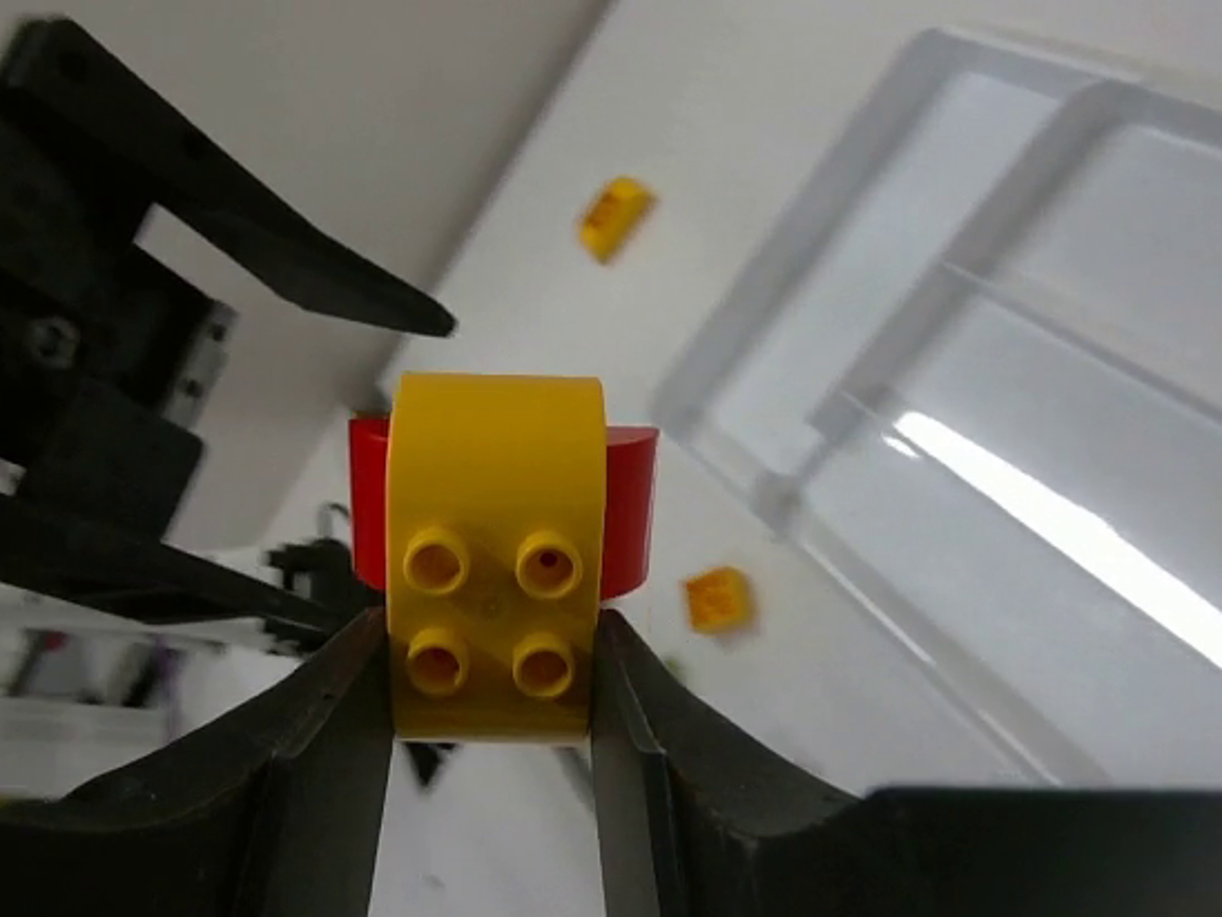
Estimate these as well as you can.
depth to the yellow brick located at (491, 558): 5 inches
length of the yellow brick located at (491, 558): 2 inches
